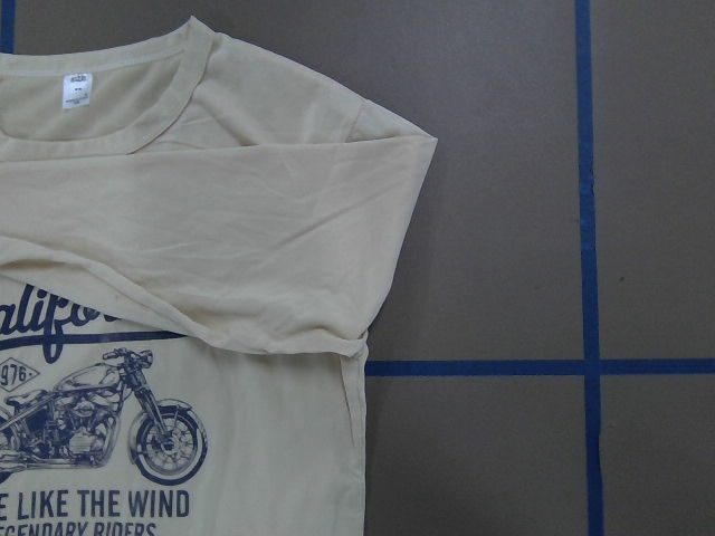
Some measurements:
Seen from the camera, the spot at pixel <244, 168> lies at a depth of 34.5cm.
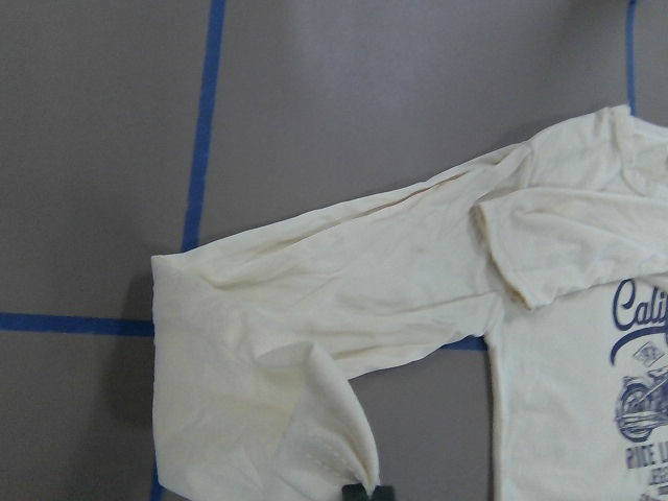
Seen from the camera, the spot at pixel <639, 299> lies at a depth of 44.0cm.
